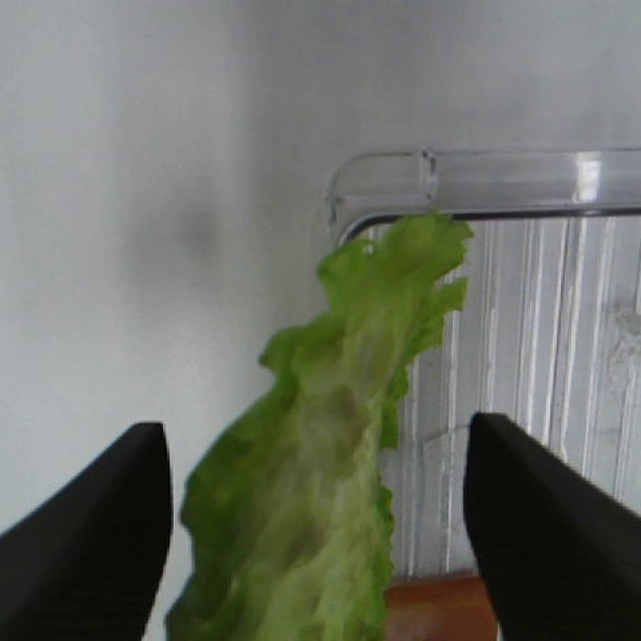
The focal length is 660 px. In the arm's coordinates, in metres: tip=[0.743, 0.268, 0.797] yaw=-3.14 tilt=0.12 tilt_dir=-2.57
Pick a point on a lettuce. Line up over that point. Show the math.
Lettuce: pixel (286, 513)
Where the gripper would land: (312, 464)
Gap right in the image ≈ -0.005 m
Gap up in the image ≈ -0.001 m
Image right, in the arm's axes = (cos(yaw), sin(yaw)) = (cos(-3.14), sin(-3.14)) = (-1.000, -0.002)
Image up, in the arm's axes = (-sin(yaw), cos(yaw)) = (0.002, -1.000)
Move = gap right × image right + gap up × image up = -0.005 × (-1.000, -0.002) + (-0.001) × (0.002, -1.000) = (0.005, 0.001) m
Goal = tip + move = (0.743, 0.268) + (0.005, 0.001) = (0.748, 0.269) m
Distance to move = √(0.005² + 0.001²) = 0.005 m
Lined up already (within 0.02 m)? 0.005 < 0.02, so yes
